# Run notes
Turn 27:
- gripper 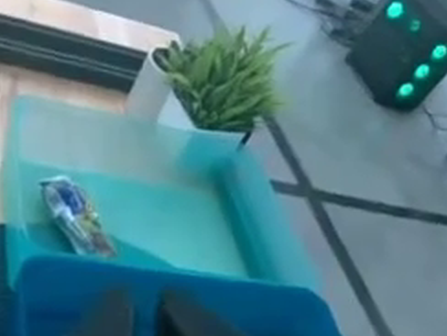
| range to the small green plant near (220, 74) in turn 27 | 60.9 cm |
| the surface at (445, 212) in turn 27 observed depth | 333.5 cm |
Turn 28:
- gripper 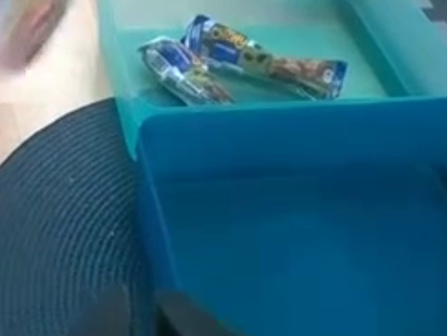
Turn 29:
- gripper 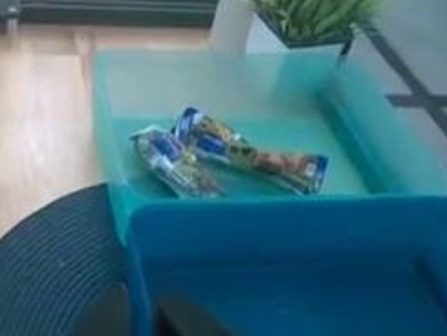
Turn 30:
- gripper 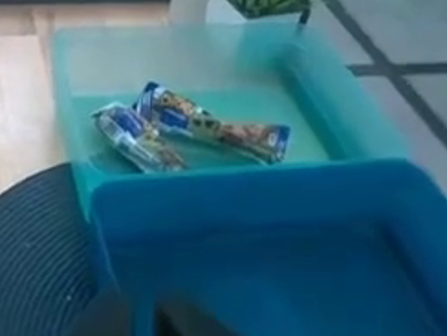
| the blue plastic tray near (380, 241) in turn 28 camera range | 46.6 cm |
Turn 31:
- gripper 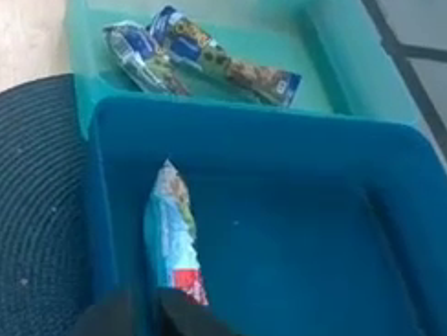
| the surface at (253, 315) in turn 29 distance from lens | 45.2 cm |
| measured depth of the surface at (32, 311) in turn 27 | 42.1 cm |
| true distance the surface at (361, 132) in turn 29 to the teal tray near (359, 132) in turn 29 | 0.3 cm |
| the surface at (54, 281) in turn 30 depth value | 40.7 cm |
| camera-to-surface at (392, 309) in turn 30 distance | 48.1 cm |
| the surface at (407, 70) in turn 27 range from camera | 412.8 cm |
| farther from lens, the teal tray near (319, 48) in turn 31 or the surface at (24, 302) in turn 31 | the teal tray near (319, 48) in turn 31 |
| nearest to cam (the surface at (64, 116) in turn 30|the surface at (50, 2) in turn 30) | the surface at (64, 116) in turn 30 |
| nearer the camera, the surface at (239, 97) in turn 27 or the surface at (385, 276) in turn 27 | the surface at (239, 97) in turn 27 |
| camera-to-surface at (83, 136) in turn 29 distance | 54.8 cm |
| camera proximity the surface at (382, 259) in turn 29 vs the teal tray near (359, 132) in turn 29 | the surface at (382, 259) in turn 29 |
